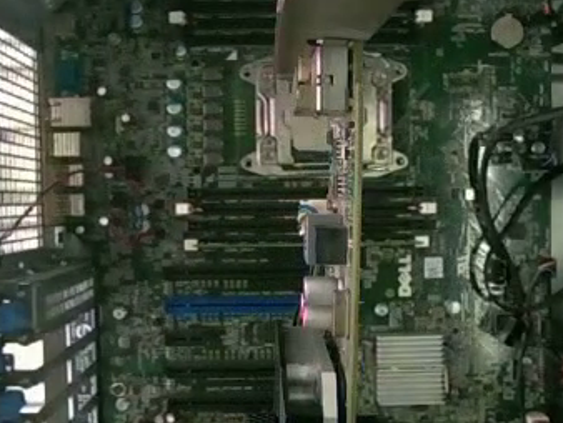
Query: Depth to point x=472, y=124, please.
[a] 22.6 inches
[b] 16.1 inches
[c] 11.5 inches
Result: b
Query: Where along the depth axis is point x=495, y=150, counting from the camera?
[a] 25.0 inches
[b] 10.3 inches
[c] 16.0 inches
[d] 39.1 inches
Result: c
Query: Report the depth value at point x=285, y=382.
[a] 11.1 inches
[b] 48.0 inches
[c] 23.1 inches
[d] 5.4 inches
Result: d
